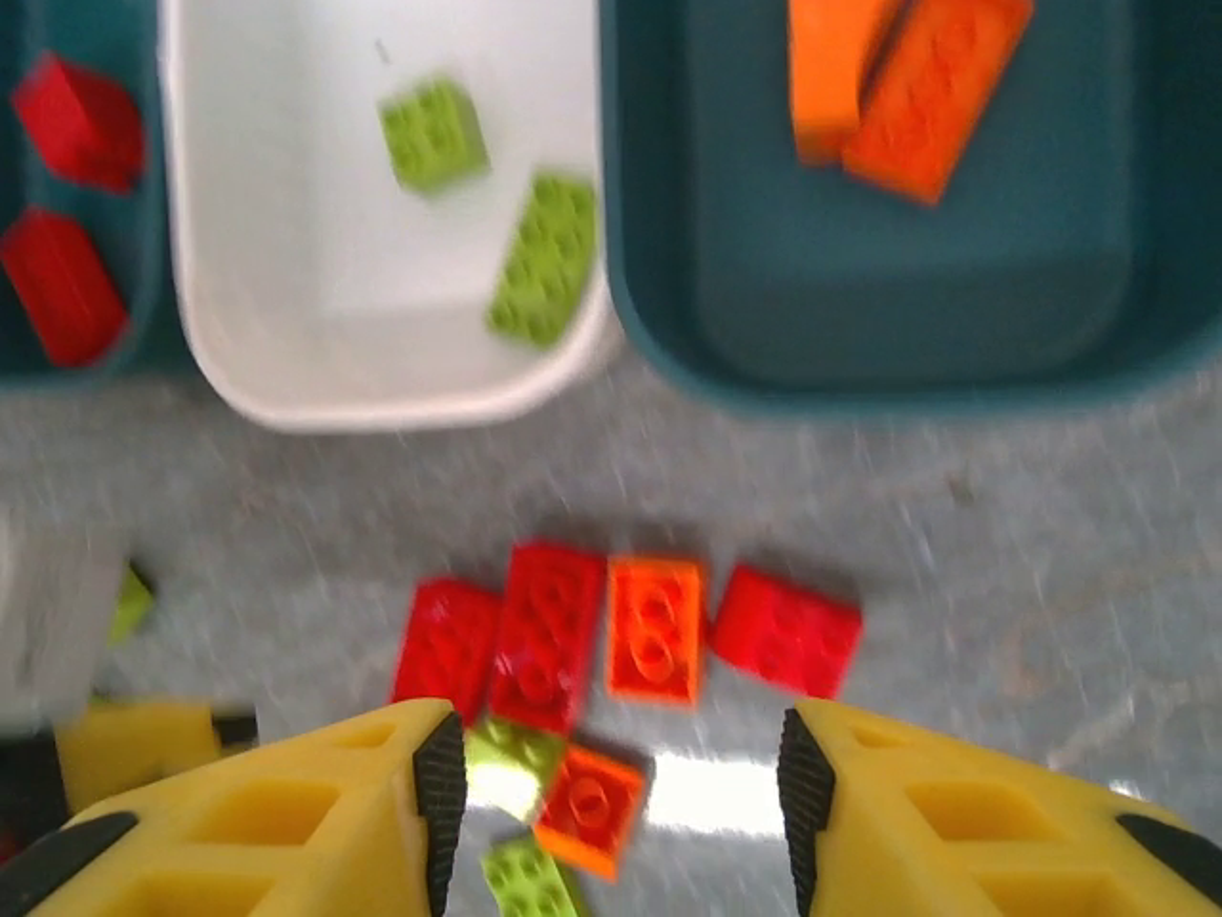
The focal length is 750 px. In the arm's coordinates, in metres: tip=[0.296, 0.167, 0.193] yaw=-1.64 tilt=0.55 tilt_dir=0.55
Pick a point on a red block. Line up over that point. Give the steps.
Red block: pixel (778, 631)
Spot straight below the gripper: (792, 543)
Gap right in the image ≈ -0.002 m
Gap up in the image ≈ -0.026 m
Image right, in the arm's axes = (cos(yaw), sin(yaw)) = (cos(-1.64), sin(-1.64)) = (-0.069, -0.998)
Image up, in the arm's axes = (-sin(yaw), cos(yaw)) = (0.998, -0.069)
Move = gap right × image right + gap up × image up = -0.002 × (-0.069, -0.998) + (-0.026) × (0.998, -0.069) = (-0.026, 0.004) m
Goal = tip + move = (0.296, 0.167) + (-0.026, 0.004) = (0.270, 0.171) m
Distance to move = √((-0.026)² + 0.004²) = 0.026 m
Lined up already (within 0.02 m)? 0.026 ≥ 0.02, so no
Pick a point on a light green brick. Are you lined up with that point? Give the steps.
Light green brick: pixel (545, 276)
Spot straight below the gripper: (792, 543)
Gap right in the image ≈ -0.086 m
Gap up in the image ≈ 0.097 m
Image right, in the arm's axes = (cos(yaw), sin(yaw)) = (cos(-1.64), sin(-1.64)) = (-0.069, -0.998)
Image up, in the arm's axes = (-sin(yaw), cos(yaw)) = (0.998, -0.069)
Move = gap right × image right + gap up × image up = -0.086 × (-0.069, -0.998) + 0.097 × (0.998, -0.069) = (0.103, 0.079) m
Goal = tip + move = (0.296, 0.167) + (0.103, 0.079) = (0.399, 0.246) m
Distance to move = √(0.103² + 0.079²) = 0.130 m
Lined up (within 0.02 m)? 0.130 ≥ 0.02, so no
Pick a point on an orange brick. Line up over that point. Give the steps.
Orange brick: pixel (957, 46)
Spot straight below the gripper: (792, 543)
Gap right in the image ≈ 0.052 m
Gap up in the image ≈ 0.158 m
Image right, in the arm's axes = (cos(yaw), sin(yaw)) = (cos(-1.64), sin(-1.64)) = (-0.069, -0.998)
Image up, in the arm's axes = (-sin(yaw), cos(yaw)) = (0.998, -0.069)
Move = gap right × image right + gap up × image up = 0.052 × (-0.069, -0.998) + 0.158 × (0.998, -0.069) = (0.154, -0.063) m
Goal = tip + move = (0.296, 0.167) + (0.154, -0.063) = (0.450, 0.104) m
Distance to move = √(0.154² + (-0.063)²) = 0.166 m
Lined up already (within 0.02 m)? 0.166 ≥ 0.02, so no
